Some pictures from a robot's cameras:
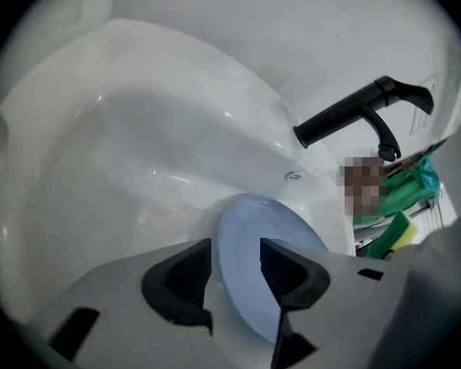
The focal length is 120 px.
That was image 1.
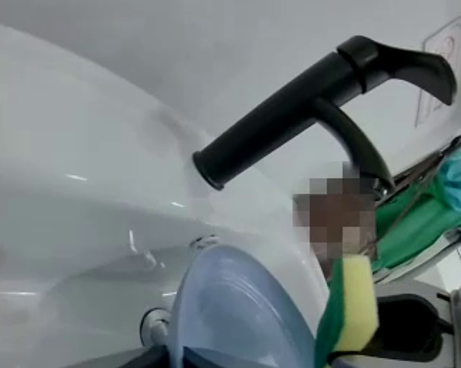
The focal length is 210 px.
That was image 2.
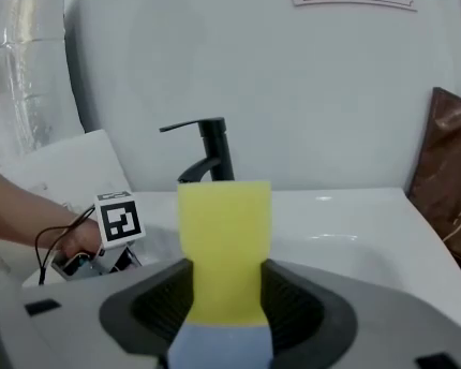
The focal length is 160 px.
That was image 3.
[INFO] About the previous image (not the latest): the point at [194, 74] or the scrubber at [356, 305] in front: the scrubber at [356, 305]
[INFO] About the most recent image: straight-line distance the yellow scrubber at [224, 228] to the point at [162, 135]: 37 cm
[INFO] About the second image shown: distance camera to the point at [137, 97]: 18 cm
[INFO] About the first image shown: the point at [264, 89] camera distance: 15 cm
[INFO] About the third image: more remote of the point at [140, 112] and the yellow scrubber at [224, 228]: the point at [140, 112]
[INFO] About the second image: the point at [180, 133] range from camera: 21 cm
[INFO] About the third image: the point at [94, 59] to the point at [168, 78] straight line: 33 cm
